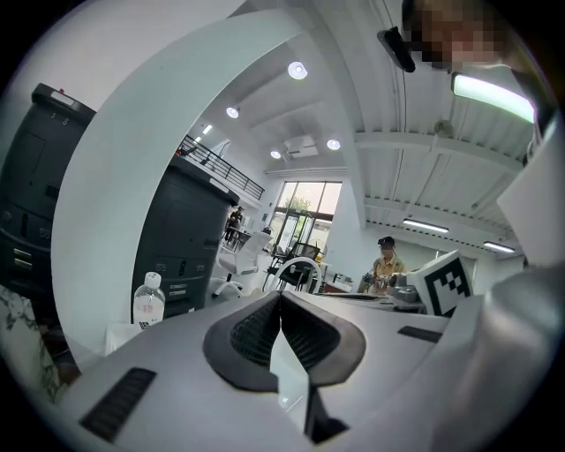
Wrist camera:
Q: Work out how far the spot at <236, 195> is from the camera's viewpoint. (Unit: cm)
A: It's roughly 73 centimetres from the lens.
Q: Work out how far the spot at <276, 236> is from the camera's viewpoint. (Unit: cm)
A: It's roughly 582 centimetres from the lens.
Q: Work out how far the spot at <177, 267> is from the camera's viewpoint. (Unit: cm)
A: It's roughly 53 centimetres from the lens.
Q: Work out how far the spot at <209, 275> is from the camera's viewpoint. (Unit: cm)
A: It's roughly 77 centimetres from the lens.
